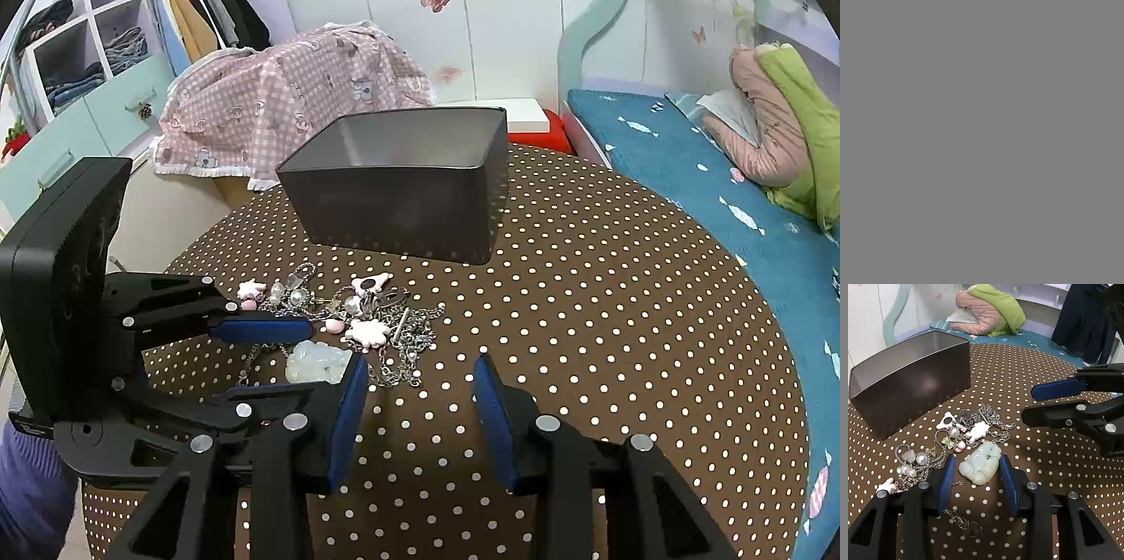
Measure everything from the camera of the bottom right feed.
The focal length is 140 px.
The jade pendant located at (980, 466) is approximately 1.1 in in width.
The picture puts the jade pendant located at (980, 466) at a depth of 4.6 in.
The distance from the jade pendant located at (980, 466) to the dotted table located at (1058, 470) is 3.1 in.
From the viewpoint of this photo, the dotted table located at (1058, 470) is 4.7 in away.
